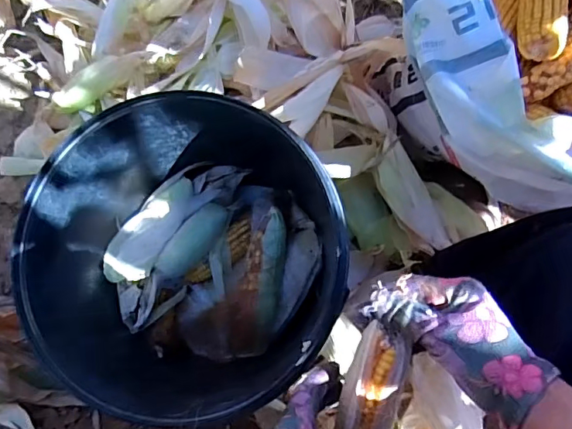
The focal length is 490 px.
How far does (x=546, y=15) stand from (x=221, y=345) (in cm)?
58.5

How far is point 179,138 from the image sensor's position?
0.575 m

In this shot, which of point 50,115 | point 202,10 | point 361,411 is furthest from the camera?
point 50,115

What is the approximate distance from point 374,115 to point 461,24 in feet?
0.883

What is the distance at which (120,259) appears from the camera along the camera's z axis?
635 mm

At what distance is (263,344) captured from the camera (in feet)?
2.203

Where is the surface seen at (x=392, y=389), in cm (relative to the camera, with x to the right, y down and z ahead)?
(8.0, 13.2, 37.3)

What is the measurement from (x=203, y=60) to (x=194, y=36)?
0.051m

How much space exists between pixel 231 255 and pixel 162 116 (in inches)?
9.28

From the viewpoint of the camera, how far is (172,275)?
65.7 cm

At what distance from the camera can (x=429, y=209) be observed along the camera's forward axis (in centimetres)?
73.4

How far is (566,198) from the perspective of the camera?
0.546 m

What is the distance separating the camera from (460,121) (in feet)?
1.639

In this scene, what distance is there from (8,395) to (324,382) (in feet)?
1.764

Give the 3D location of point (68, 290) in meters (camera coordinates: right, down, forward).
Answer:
(-0.246, 0.086, 0.548)

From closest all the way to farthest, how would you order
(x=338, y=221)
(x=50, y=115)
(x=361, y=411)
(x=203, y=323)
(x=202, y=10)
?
(x=361, y=411)
(x=338, y=221)
(x=203, y=323)
(x=202, y=10)
(x=50, y=115)

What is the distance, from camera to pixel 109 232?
621mm

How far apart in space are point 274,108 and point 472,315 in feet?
1.447

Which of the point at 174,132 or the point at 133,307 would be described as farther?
the point at 133,307

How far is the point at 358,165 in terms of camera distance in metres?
0.749

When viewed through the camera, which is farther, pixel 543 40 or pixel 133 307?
pixel 133 307

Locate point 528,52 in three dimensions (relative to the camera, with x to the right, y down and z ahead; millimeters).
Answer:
(288, -193, 594)

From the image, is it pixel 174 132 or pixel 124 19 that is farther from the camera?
pixel 124 19
